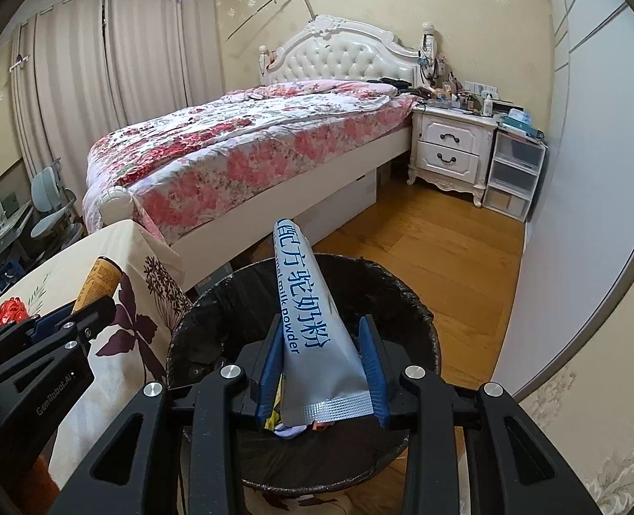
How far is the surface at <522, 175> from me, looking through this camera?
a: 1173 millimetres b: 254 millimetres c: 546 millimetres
a
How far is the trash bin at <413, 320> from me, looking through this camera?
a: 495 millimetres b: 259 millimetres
b
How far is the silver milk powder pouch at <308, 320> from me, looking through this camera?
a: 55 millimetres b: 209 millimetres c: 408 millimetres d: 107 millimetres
d
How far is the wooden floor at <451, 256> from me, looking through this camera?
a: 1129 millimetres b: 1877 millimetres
a
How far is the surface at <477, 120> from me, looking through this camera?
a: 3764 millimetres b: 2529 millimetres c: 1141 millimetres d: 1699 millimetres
c
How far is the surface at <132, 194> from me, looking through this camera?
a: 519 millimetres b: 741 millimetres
a
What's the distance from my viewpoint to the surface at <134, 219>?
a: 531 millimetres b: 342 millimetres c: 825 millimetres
a
